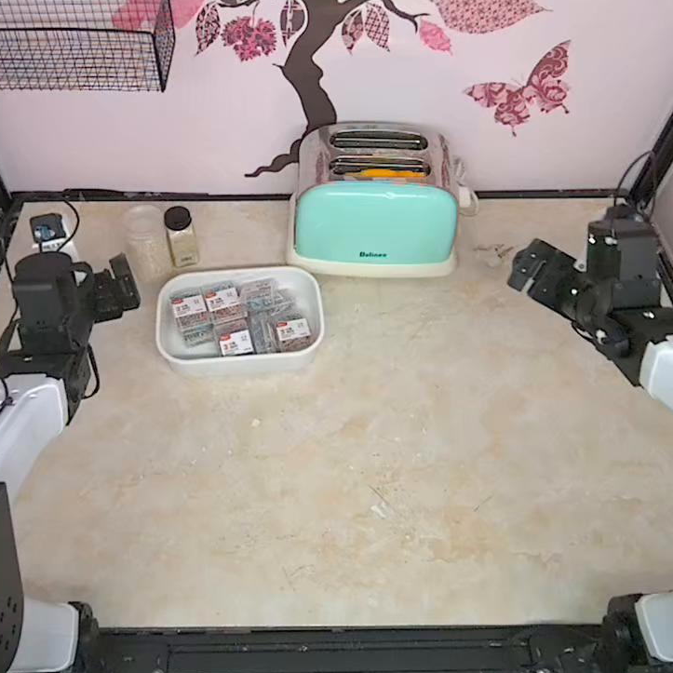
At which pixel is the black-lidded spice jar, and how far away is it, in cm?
(182, 251), 109.8 cm
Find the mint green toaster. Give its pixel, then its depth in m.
(377, 198), 0.995 m
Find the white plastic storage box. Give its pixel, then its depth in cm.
(233, 320), 101.4 cm
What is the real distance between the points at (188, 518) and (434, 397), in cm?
38.3
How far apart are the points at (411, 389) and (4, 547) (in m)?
0.646
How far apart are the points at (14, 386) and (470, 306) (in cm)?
71.6
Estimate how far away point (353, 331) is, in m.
1.062
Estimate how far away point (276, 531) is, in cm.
86.2
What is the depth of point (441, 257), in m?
1.082
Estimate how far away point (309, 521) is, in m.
0.869
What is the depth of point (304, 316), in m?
1.040
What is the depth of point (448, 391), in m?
0.989
